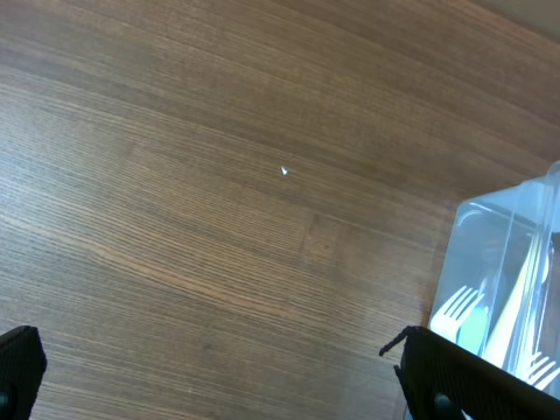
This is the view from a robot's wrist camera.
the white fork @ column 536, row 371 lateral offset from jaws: 28.7 cm right
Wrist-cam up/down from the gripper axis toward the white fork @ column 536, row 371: Down
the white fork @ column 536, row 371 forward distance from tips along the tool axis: 17.5 cm
